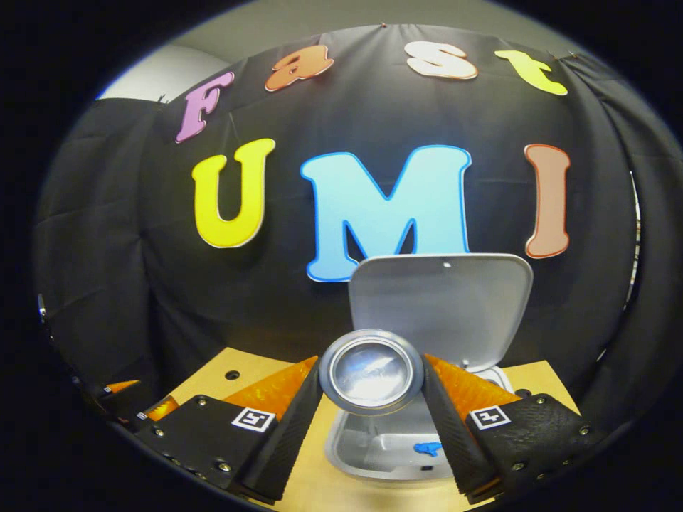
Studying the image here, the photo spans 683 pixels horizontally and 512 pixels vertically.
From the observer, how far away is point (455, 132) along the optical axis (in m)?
0.357

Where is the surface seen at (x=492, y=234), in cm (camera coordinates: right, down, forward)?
(29.6, -5.2, 38.0)

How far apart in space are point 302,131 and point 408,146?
241 millimetres

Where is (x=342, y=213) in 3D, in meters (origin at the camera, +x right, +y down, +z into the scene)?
(0.001, -0.094, 0.443)

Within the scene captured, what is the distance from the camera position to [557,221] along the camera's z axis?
339 mm

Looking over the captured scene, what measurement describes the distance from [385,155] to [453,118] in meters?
0.182

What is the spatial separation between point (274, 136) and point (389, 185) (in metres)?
0.318

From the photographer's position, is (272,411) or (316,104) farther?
(316,104)

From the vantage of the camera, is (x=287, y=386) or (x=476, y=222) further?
(x=476, y=222)

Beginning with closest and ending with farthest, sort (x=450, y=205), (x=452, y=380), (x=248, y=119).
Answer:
(x=452, y=380) < (x=450, y=205) < (x=248, y=119)

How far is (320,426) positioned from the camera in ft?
1.237

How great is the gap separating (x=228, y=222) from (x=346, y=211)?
1.037ft

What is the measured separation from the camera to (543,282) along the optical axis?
1.267 feet

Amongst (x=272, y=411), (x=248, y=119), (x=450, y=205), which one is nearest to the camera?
(x=272, y=411)

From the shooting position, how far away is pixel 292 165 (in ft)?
1.529

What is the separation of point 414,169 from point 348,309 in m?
0.364

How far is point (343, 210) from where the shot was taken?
441mm

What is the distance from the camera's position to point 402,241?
16.35 inches

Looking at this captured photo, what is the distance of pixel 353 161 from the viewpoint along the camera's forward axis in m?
0.418

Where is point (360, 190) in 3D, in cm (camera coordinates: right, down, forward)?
(3.4, -14.3, 42.2)

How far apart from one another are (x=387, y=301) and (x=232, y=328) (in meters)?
0.630

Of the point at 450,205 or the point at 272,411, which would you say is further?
the point at 450,205

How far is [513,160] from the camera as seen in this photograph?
0.333 meters
